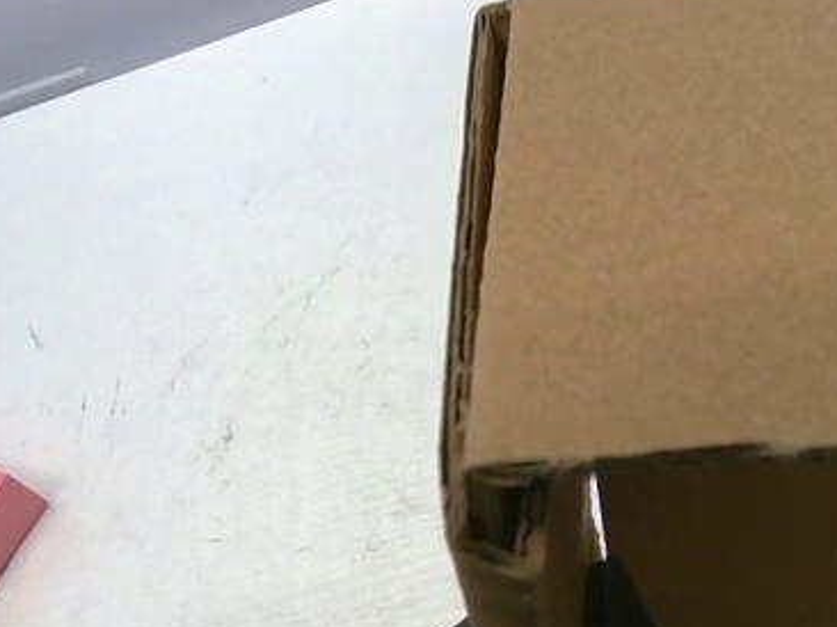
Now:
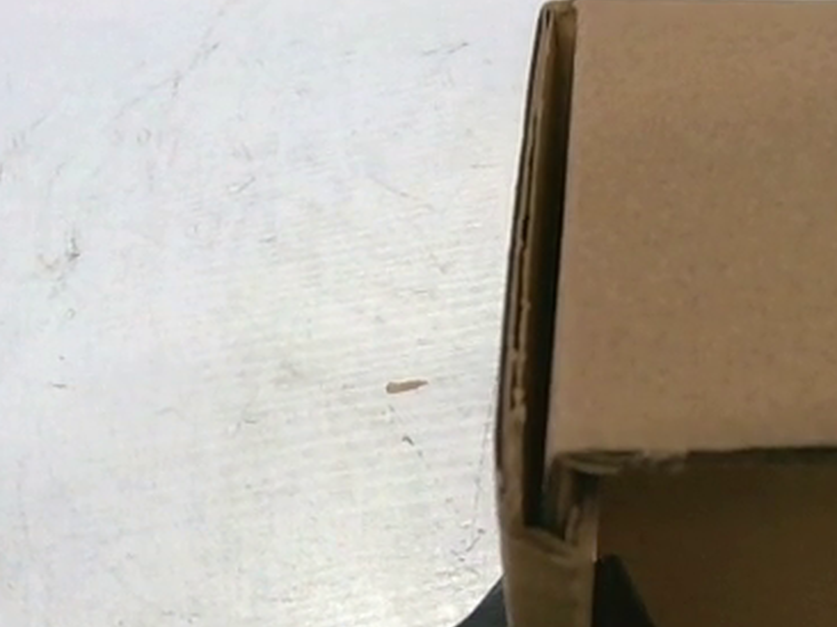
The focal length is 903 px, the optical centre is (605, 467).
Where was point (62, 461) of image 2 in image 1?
[217, 601]
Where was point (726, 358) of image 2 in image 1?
moved
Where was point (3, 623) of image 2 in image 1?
out of view
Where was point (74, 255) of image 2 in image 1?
[228, 437]
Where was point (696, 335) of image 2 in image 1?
moved
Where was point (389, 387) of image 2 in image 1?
hidden
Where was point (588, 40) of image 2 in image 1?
moved
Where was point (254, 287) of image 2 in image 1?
[373, 442]
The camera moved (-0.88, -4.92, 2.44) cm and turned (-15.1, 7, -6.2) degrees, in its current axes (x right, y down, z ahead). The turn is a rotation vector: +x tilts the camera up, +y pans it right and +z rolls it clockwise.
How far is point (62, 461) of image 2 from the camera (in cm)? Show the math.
Match in image 1: (217, 601)
Lens distortion: small
With the camera's turn undone = (217, 601) rotated by (15.1, -7, 6.2) degrees = (77, 311)
Disparity in y = 311 − 461 = -150 px
Pixels from centre = 311 − 467 = -156 px
Depth = (focal length × move down − pixels from centre × move ahead) ÷ disparity = (903 × (-4.92) − (-156) × 2.44) ÷ (-150) = (-4442.76 − (-380.64)) ÷ (-150) = -4062.12 ÷ (-150) = 27.1 cm
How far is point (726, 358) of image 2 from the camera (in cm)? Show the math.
Match in image 1: it moved, so can't triangulate
Depth by eye ≈ 6.2 cm
